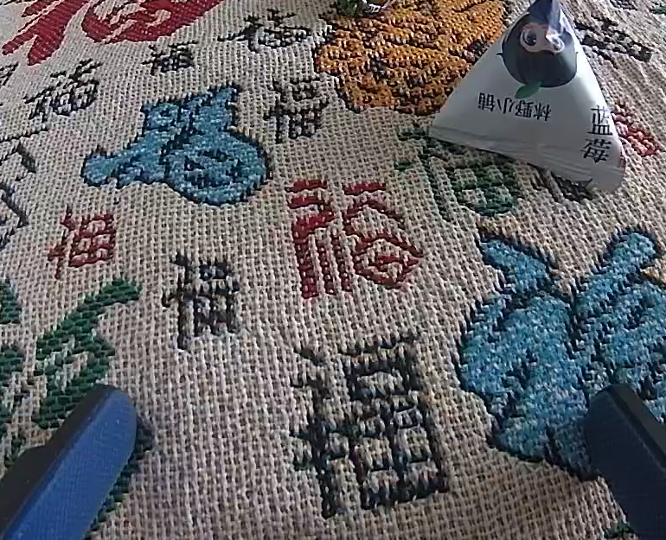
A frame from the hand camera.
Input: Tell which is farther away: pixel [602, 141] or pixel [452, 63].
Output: pixel [452, 63]
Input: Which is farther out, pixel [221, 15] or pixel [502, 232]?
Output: pixel [221, 15]
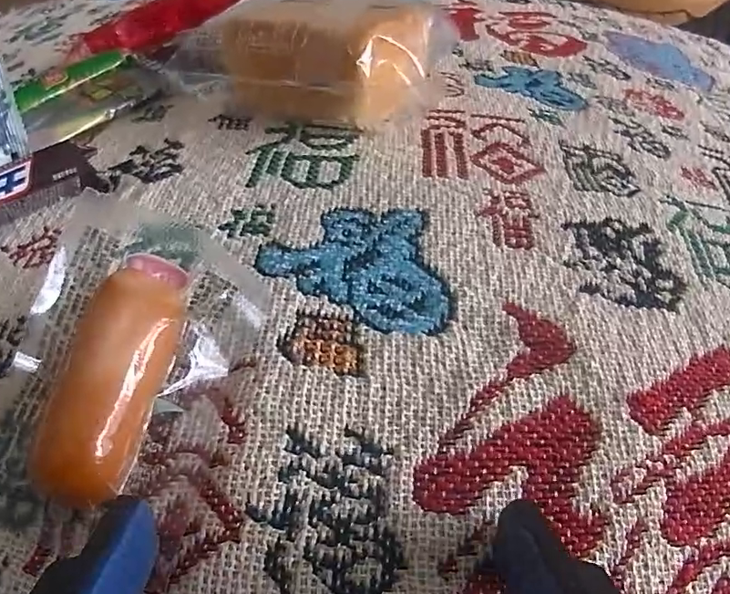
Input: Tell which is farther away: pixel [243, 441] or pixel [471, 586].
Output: pixel [243, 441]
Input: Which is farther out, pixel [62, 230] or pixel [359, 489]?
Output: pixel [62, 230]
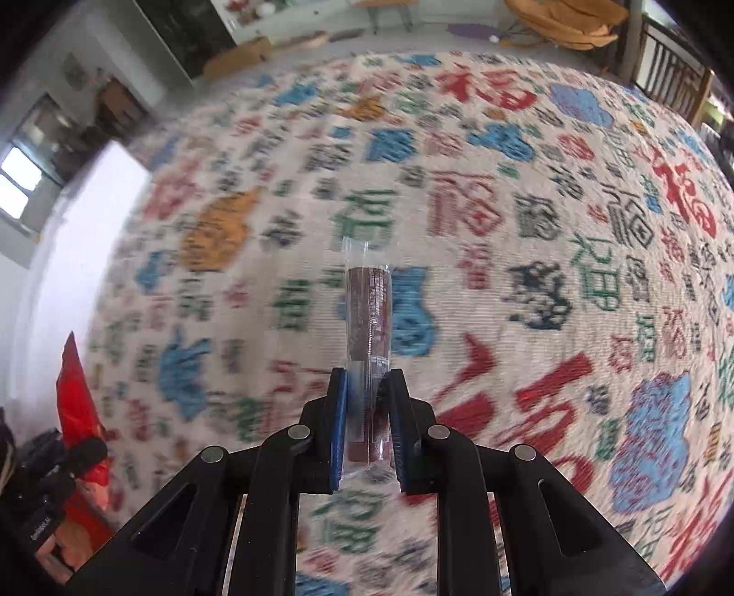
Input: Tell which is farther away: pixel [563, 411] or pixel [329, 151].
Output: pixel [329, 151]
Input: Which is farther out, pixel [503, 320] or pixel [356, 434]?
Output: pixel [503, 320]
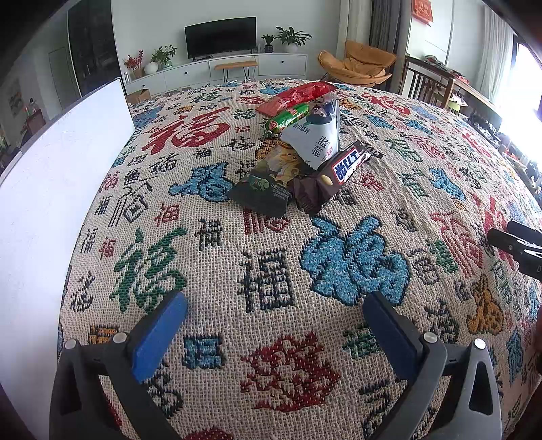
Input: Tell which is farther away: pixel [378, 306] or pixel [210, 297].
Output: pixel [210, 297]
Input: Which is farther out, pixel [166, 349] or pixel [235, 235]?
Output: pixel [235, 235]
